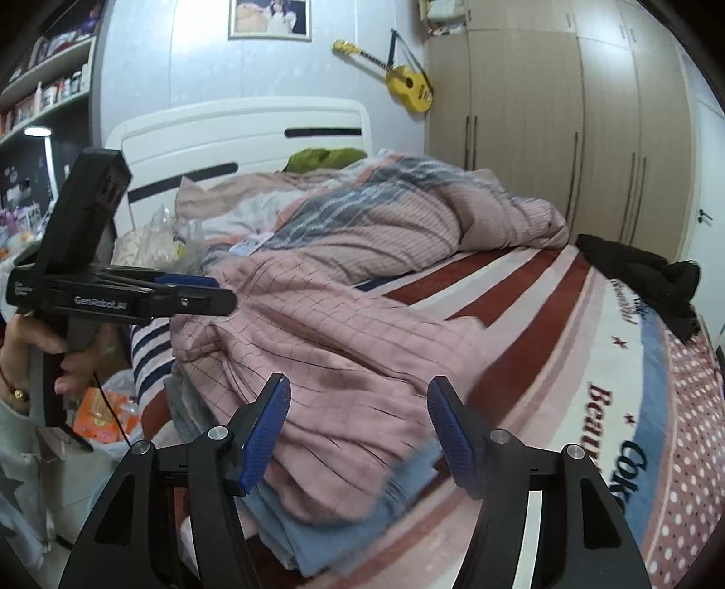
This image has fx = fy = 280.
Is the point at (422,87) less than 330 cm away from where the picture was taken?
yes
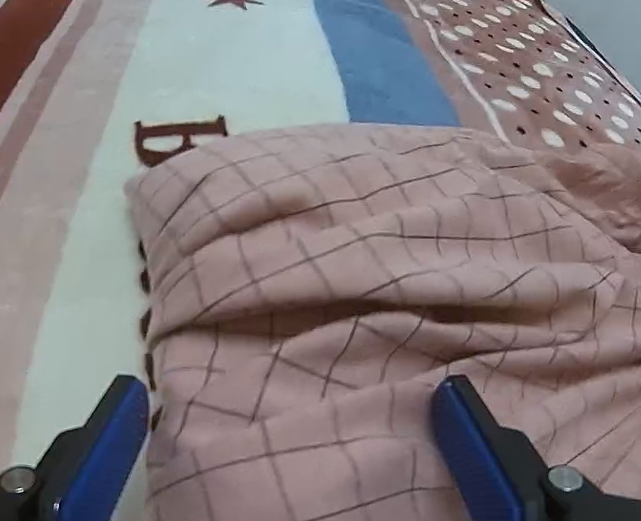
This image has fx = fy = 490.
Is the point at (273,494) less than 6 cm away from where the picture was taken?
no
